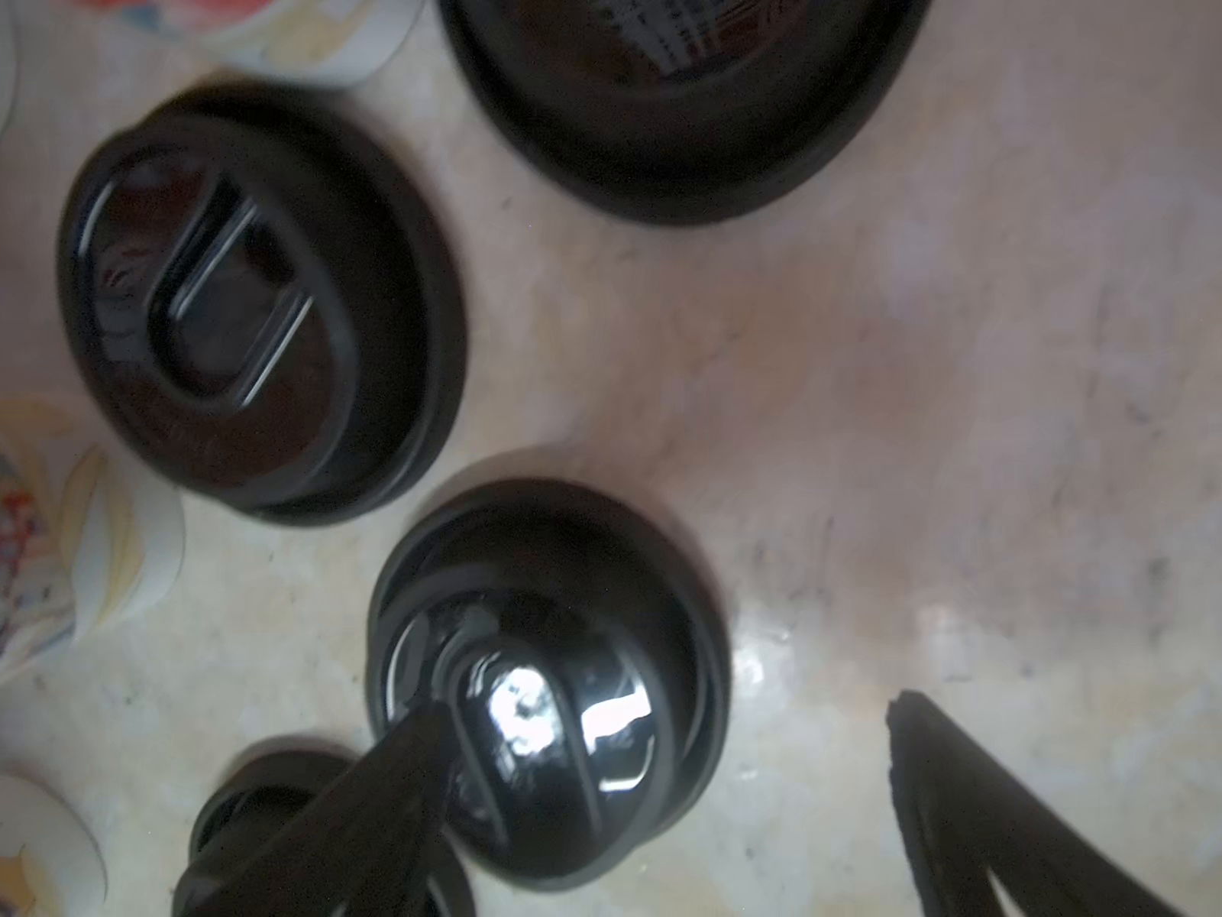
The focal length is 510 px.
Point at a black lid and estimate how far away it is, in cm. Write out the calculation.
Pixel: (545, 619)
Endpoints: (435, 513), (662, 829)
Apparent span = sqrt((662 - 435)^2 + (829 - 513)^2) = 389 px
Physical span ≈ 8.1 cm
Depth = focal length * physical span / apparent span = 510 * 8.1 / 389 = 10.6 cm
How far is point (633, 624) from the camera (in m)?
0.105
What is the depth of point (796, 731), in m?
0.123
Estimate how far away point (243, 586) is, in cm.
14.2
